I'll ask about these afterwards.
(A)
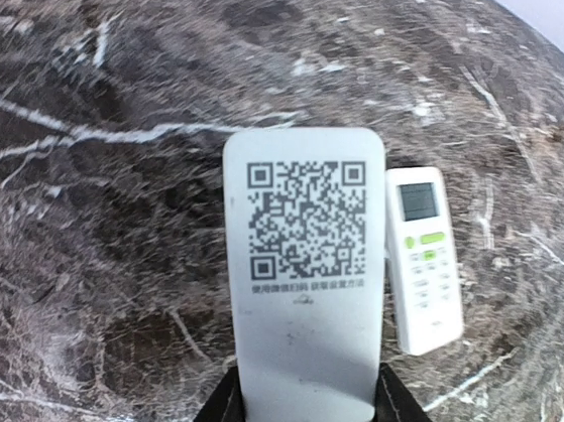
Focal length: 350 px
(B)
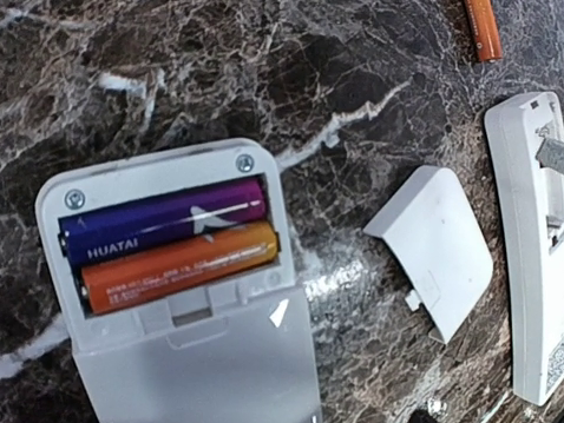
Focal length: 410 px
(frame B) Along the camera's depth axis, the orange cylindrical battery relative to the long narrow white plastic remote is closer.
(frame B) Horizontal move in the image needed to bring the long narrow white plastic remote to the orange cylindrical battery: left.
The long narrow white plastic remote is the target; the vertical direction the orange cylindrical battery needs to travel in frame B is up.
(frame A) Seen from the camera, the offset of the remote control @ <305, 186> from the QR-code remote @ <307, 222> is 0.0 cm left, 0.7 cm up and 0.0 cm back.
